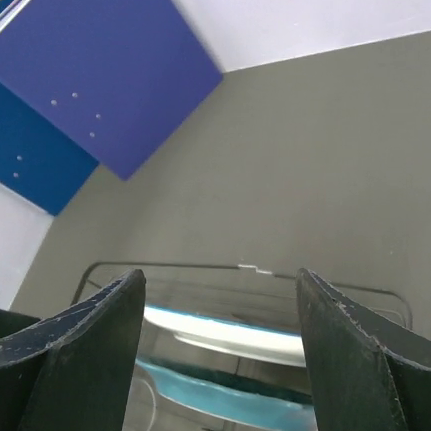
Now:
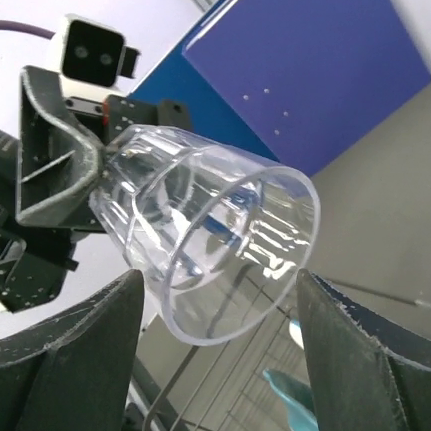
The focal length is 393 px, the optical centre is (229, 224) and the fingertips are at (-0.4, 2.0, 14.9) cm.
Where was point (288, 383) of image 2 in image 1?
[148, 357]
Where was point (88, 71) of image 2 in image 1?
out of view
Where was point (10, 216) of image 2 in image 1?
out of view
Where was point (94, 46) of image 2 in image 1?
out of view
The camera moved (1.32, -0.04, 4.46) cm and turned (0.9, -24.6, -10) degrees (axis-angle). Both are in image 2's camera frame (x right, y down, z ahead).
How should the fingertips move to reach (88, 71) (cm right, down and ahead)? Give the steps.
Same point in image 1: out of view, so can't triangulate
Depth ≈ 29.0 cm
Right of the camera = (x − centre x) × depth / focal length = (88 − 229) × 29.0 / 393 = -10.4 cm
Down from the camera = (y − centre y) × depth / focal length = (71 − 224) × 29.0 / 393 = -11.3 cm
Offset = (right, down, depth) − fingertips = (-10.4, -11.3, 29.0) − (-0.4, 2.0, 14.9) = (-10.0, -13.3, 14.1) cm
If I closed now, would that point be between the fingertips? no
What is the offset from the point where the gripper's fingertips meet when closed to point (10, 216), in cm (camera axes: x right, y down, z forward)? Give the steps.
Same point in image 1: out of view, so can't triangulate
Depth ≈ 31.9 cm
Right of the camera ≈ -18.0 cm
Down from the camera ≈ -0.6 cm
Offset = (right, down, depth) − fingertips = (-18.0, -0.6, 31.9) − (-0.4, 2.0, 14.9) = (-17.6, -2.6, 17.0) cm
If I closed now, would that point be between the fingertips? no
